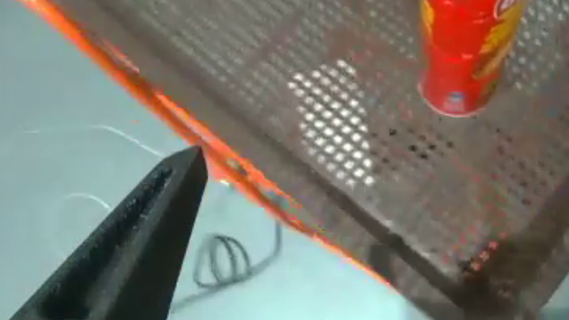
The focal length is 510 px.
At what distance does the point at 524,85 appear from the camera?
400mm

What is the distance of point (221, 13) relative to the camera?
47.9cm

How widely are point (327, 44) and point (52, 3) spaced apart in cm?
21.5

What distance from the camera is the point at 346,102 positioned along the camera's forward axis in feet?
1.424

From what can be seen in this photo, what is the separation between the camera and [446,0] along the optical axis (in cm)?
25.7

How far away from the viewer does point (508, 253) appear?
0.371m

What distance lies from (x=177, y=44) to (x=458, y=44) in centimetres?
27.0

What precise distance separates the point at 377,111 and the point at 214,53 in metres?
0.153

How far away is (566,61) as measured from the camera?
393 millimetres

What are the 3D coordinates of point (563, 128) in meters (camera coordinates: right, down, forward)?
(0.224, -0.026, 0.384)

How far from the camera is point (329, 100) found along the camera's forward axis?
438mm

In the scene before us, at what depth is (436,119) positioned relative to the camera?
41.3 cm

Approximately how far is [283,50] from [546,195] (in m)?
0.253

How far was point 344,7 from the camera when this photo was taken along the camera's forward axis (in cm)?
45.6

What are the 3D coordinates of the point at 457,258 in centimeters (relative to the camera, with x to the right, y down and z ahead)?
(13.6, 7.7, 38.3)

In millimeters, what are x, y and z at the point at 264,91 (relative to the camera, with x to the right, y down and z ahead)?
(-15, -58, 452)

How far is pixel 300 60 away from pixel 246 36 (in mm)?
55

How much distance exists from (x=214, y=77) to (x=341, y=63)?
0.363 ft
